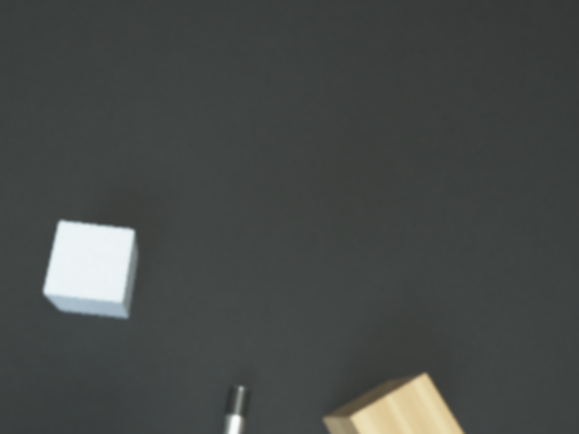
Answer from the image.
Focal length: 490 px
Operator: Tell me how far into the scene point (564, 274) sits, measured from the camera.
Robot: 30.9 centimeters
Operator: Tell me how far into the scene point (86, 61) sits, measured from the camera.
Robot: 29.5 centimeters
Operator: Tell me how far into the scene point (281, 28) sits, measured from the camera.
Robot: 33.9 centimeters
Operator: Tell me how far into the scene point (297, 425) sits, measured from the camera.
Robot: 23.9 centimeters
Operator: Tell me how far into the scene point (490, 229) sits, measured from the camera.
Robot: 31.1 centimeters
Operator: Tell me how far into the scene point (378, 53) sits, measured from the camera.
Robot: 34.8 centimeters
